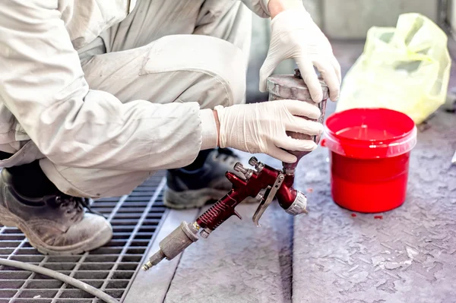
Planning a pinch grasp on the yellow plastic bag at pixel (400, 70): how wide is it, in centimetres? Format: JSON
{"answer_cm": 22.9}
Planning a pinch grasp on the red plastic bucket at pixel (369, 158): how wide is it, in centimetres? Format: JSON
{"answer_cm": 18.9}
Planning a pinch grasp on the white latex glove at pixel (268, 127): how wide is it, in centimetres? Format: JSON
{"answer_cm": 8.4}
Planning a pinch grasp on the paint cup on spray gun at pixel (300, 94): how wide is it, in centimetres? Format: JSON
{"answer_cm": 8.9}
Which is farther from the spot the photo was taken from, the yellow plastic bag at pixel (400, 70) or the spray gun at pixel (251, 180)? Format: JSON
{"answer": "yellow plastic bag"}
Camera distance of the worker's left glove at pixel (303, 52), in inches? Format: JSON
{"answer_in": 50.6}
